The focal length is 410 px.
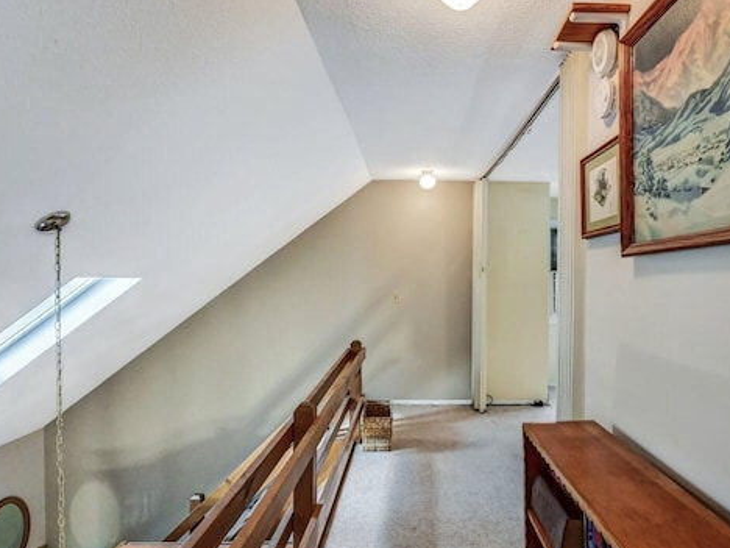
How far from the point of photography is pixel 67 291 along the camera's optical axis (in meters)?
2.68

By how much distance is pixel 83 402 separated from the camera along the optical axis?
4.34m

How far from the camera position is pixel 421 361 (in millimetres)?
4218

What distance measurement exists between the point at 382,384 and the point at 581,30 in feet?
11.8

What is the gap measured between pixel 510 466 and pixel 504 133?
224cm

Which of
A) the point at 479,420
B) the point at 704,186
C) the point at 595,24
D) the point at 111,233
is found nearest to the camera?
the point at 704,186

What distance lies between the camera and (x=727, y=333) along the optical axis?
801 millimetres

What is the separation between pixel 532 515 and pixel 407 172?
309 centimetres

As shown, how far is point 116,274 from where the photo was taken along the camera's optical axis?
246 centimetres

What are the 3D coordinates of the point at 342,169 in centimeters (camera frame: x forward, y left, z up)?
(336, 15, 84)

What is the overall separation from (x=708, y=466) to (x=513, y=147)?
2.46m

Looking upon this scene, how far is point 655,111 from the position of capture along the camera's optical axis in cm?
101

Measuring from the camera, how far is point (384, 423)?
9.93 ft

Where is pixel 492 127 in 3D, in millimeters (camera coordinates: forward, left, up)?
(2565, -832, 945)

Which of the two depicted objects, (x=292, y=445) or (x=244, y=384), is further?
(x=244, y=384)

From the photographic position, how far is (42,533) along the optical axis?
13.0 feet

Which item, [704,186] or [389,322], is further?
[389,322]

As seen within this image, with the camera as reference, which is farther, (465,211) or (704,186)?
(465,211)

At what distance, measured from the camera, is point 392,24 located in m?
1.54

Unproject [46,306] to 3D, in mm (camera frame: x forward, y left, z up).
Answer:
(2672, 1818, -187)

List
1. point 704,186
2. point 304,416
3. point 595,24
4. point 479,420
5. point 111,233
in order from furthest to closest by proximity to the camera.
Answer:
point 479,420 > point 111,233 > point 304,416 > point 595,24 > point 704,186

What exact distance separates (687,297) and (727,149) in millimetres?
360

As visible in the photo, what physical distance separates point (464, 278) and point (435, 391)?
1185mm
